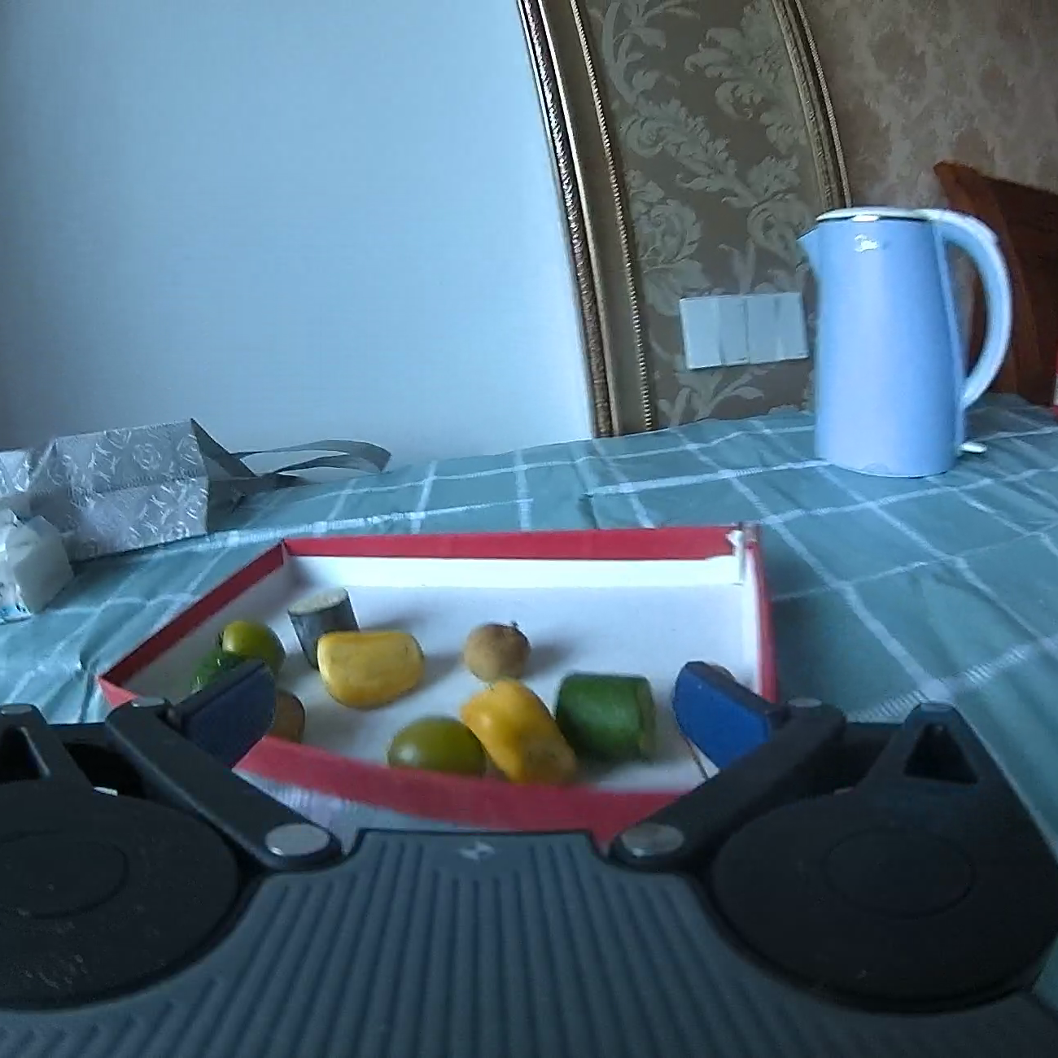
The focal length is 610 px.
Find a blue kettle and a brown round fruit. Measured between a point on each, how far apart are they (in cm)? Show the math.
Blue kettle: pixel (892, 395), depth ≈ 42.0 cm
Brown round fruit: pixel (494, 648), depth ≈ 27.8 cm
Difference in the image plane ≈ 38.4 cm
Depth difference = 42.0 − 27.8 = 14.2 cm
Straight-line distance = √(difference in the image plane² + depth difference²) = √(38.4² + 14.2²) = 40.9 cm
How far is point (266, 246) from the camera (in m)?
0.730
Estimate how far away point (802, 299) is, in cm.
67.6
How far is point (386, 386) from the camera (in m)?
0.789
